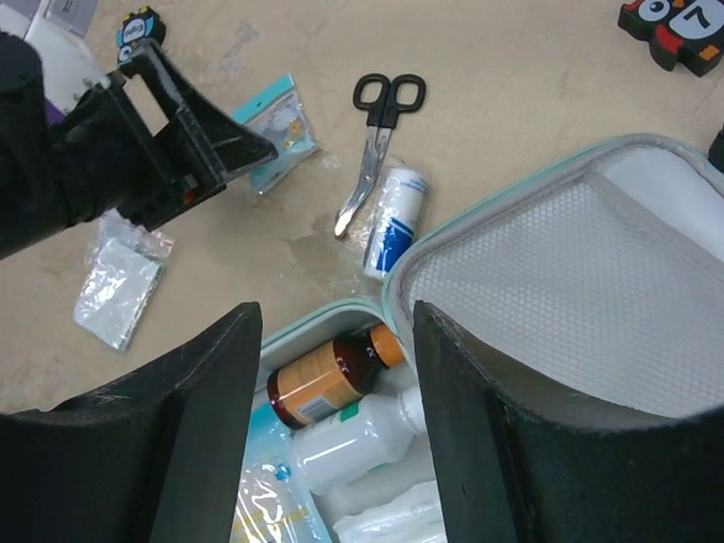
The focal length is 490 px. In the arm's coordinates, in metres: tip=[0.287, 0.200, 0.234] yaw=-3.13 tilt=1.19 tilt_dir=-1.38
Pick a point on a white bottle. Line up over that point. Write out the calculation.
White bottle: pixel (369, 435)
Where the gripper would land: (461, 357)
Error right in the picture ≈ -0.053 m
Error up in the picture ≈ -0.049 m
Picture right, in the arm's axes = (cos(yaw), sin(yaw)) = (cos(-3.13), sin(-3.13)) = (-1.000, -0.012)
Picture up, in the arm's axes = (-sin(yaw), cos(yaw)) = (0.012, -1.000)
Move = error right × picture right + error up × picture up = -0.053 × (-1.000, -0.012) + (-0.049) × (0.012, -1.000) = (0.052, 0.050) m
Goal = tip + move = (0.287, 0.200) + (0.052, 0.050) = (0.339, 0.250) m
Distance to move = √(0.052² + 0.050²) = 0.072 m
Lined up before moving (within 0.02 m)? 0.072 ≥ 0.02, so no
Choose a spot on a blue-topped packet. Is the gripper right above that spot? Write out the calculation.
Blue-topped packet: pixel (273, 114)
Where the gripper would land: (461, 357)
Error right in the picture ≈ -0.149 m
Error up in the picture ≈ 0.215 m
Picture right, in the arm's axes = (cos(yaw), sin(yaw)) = (cos(-3.13), sin(-3.13)) = (-1.000, -0.012)
Picture up, in the arm's axes = (-sin(yaw), cos(yaw)) = (0.012, -1.000)
Move = error right × picture right + error up × picture up = -0.149 × (-1.000, -0.012) + 0.215 × (0.012, -1.000) = (0.152, -0.213) m
Goal = tip + move = (0.287, 0.200) + (0.152, -0.213) = (0.439, -0.013) m
Distance to move = √(0.152² + (-0.213)²) = 0.262 m
Lined up (within 0.02 m)? 0.262 ≥ 0.02, so no
